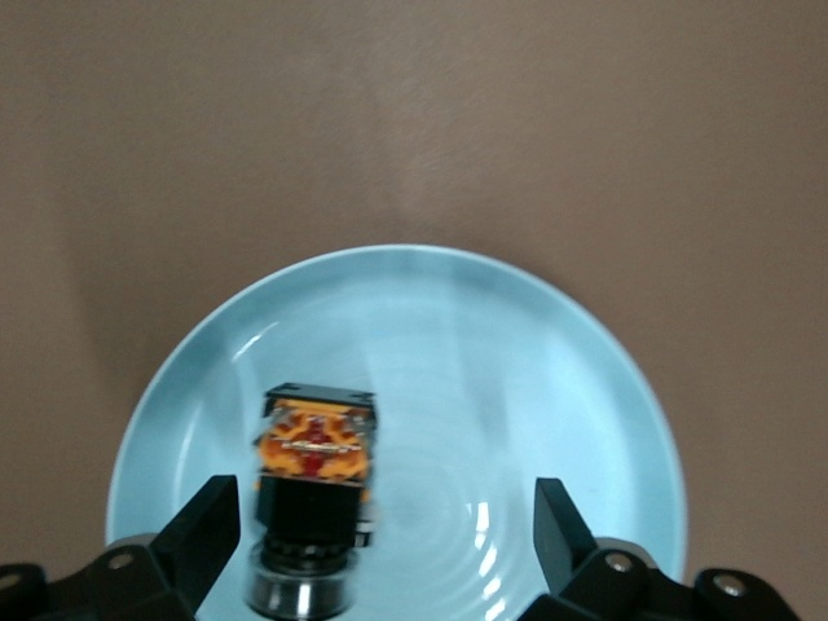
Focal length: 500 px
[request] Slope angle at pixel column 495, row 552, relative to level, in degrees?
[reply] 2
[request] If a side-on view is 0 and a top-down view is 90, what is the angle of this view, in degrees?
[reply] 88
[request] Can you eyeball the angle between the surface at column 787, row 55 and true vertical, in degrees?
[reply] 90
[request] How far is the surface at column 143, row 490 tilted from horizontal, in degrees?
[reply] 42
